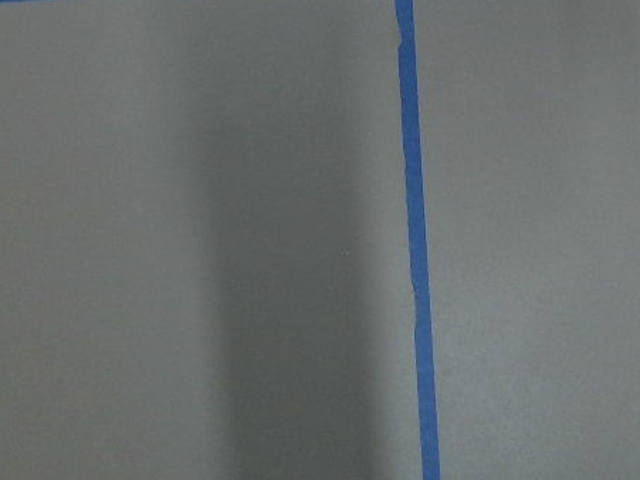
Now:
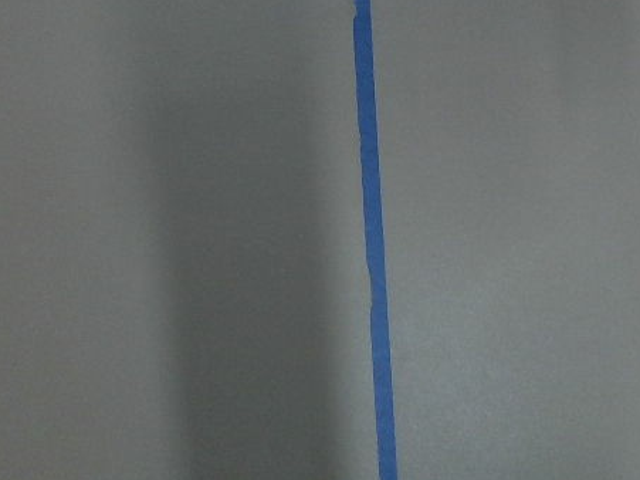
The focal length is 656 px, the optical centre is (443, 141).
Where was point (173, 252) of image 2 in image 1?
[227, 269]
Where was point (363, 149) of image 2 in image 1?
[408, 171]
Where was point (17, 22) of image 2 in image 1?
[83, 52]
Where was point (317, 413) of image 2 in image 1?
[363, 426]
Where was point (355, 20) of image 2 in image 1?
[400, 48]
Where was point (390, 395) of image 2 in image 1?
[434, 408]
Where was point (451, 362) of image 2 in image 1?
[493, 377]
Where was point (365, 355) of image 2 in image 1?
[409, 369]
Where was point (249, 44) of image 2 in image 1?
[299, 72]
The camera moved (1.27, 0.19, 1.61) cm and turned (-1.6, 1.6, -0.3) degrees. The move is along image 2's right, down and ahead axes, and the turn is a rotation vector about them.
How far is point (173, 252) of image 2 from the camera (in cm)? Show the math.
Same point in image 1: (227, 269)
Lens distortion: small
Without the rotation = (227, 269) rotated by (1.6, -1.6, 0.3) degrees = (207, 250)
Disparity in x = 207 − 173 = 34 px
Pixels from centre = 207 − 443 = -236 px
Depth = (focal length × move right − pixels from centre × move ahead) ÷ disparity = (656 × 1.27 − (-236) × 1.61) ÷ 34 = (833.12 − (-379.96)) ÷ 34 = 1213.08 ÷ 34 = 35.7 cm
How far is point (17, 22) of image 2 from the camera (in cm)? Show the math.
Same point in image 1: (83, 52)
Lens distortion: small
Without the rotation = (83, 52) rotated by (1.6, -1.6, 0.3) degrees = (58, 30)
Disparity in x = 58 − 17 = 41 px
Pixels from centre = 58 − 443 = -385 px
Depth = (focal length × move right − pixels from centre × move ahead) ÷ disparity = (656 × 1.27 − (-385) × 1.61) ÷ 41 = (833.12 − (-619.85)) ÷ 41 = 1452.97 ÷ 41 = 35.4 cm
